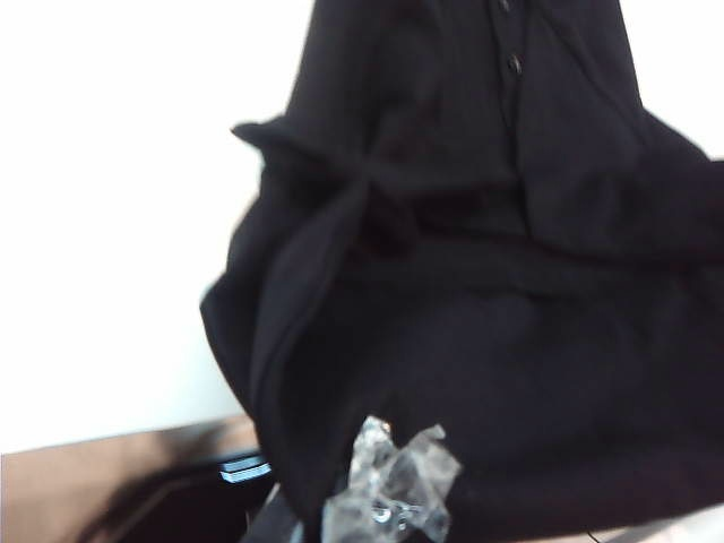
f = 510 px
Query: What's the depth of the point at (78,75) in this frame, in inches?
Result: It's 9.0 in away.
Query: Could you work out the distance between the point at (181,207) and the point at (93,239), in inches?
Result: Around 1.6 in, point to point.
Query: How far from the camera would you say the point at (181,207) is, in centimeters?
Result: About 24.2 cm.
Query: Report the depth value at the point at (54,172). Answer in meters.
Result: About 0.218 m.
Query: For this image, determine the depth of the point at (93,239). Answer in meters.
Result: Approximately 0.222 m.
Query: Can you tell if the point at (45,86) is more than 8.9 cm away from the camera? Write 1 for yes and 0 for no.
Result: 1
